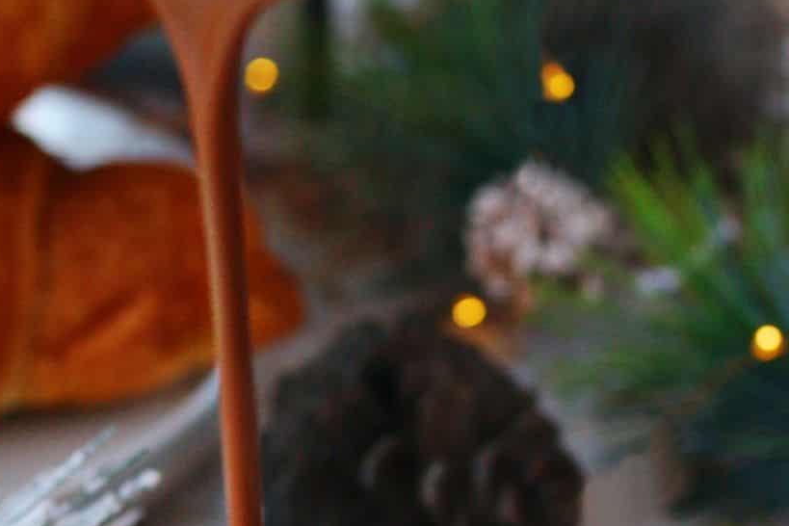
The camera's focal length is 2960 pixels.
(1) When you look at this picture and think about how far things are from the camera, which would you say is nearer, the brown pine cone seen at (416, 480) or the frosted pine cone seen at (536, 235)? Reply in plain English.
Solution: Of the brown pine cone seen at (416, 480) and the frosted pine cone seen at (536, 235), the camera is closer to the brown pine cone.
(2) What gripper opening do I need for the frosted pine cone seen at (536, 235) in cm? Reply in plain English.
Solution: Edge to edge, the frosted pine cone seen at (536, 235) spans 3.7 cm.
